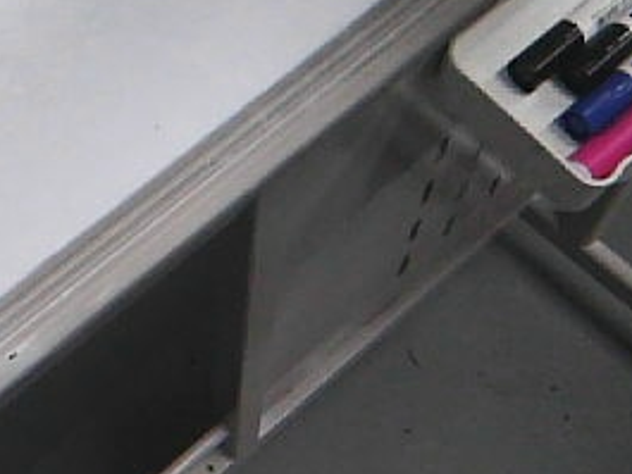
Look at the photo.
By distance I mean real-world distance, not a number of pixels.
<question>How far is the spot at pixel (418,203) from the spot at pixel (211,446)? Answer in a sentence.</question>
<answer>The straight-line distance between the spot at pixel (418,203) and the spot at pixel (211,446) is 7.0 inches.</answer>
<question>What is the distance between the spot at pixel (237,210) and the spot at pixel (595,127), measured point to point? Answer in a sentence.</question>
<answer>The spot at pixel (595,127) lies at a distance from the spot at pixel (237,210) of about 9.3 inches.</answer>
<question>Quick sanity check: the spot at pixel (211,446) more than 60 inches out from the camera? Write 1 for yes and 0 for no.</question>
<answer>0</answer>
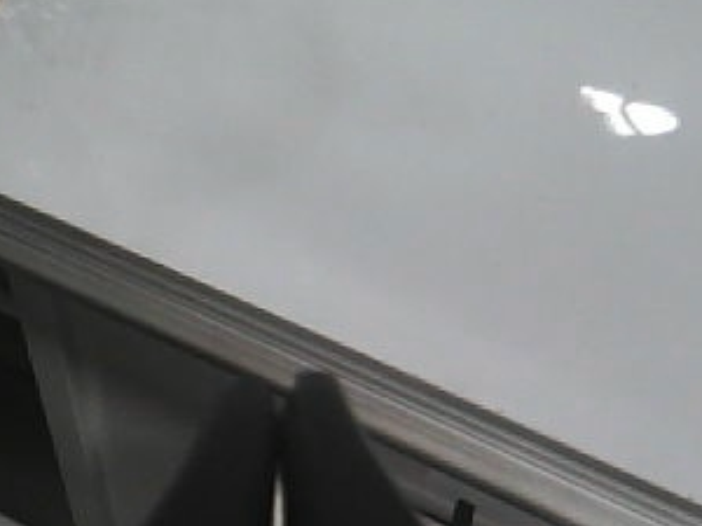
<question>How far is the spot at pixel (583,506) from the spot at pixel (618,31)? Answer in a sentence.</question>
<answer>The straight-line distance between the spot at pixel (583,506) and the spot at pixel (618,31) is 4.6 inches.</answer>
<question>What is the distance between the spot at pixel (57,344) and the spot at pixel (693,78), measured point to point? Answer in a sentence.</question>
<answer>The spot at pixel (693,78) lies at a distance from the spot at pixel (57,344) of about 11.2 inches.</answer>
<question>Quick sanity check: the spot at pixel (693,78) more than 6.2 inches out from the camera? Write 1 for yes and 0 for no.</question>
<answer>1</answer>
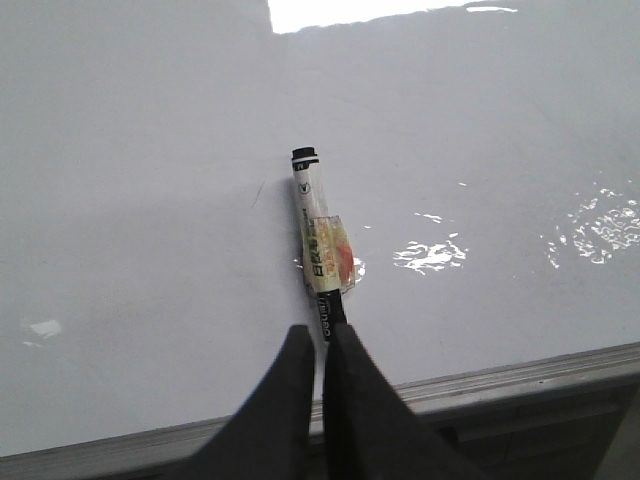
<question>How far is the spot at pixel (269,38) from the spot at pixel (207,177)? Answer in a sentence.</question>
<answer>The straight-line distance between the spot at pixel (269,38) and the spot at pixel (207,177) is 3.6 inches.</answer>
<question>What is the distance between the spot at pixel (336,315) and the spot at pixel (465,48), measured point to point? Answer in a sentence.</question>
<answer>The spot at pixel (465,48) lies at a distance from the spot at pixel (336,315) of about 7.2 inches.</answer>
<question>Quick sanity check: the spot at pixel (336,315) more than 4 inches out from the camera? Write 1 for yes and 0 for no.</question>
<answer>1</answer>
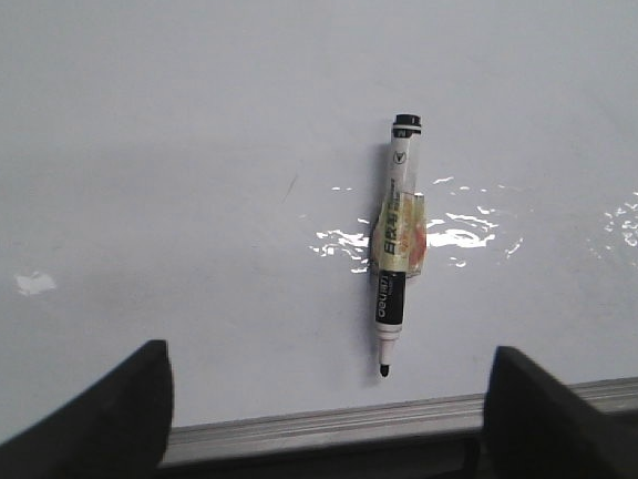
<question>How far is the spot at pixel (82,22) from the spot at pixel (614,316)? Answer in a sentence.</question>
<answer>The straight-line distance between the spot at pixel (82,22) and the spot at pixel (614,316) is 13.1 inches.</answer>
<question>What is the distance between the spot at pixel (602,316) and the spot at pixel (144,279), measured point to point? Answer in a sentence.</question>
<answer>The spot at pixel (144,279) lies at a distance from the spot at pixel (602,316) of about 10.2 inches.</answer>
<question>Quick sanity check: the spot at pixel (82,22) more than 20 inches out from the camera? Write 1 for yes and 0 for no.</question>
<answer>0</answer>
